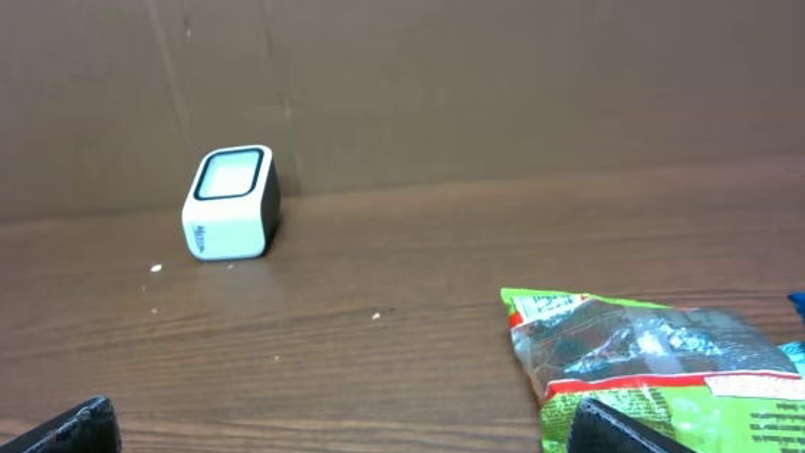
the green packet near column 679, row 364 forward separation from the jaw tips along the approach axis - 0.12m.
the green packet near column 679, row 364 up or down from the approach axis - Down.
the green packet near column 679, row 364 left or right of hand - Right.
